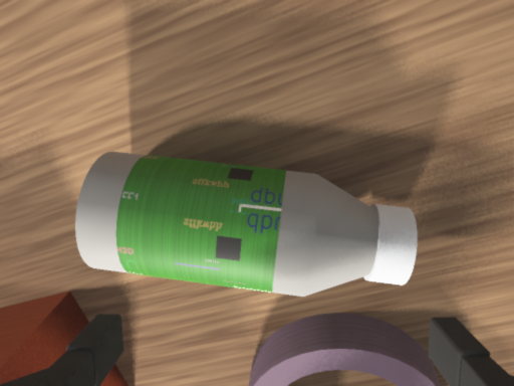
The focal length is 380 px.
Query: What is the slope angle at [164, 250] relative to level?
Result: 1 deg
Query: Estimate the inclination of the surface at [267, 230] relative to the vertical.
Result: 63 deg
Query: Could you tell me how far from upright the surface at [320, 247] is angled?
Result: 59 deg
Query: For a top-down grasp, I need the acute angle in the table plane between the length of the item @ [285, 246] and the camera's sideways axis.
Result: 4 deg
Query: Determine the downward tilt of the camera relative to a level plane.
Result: 66 deg
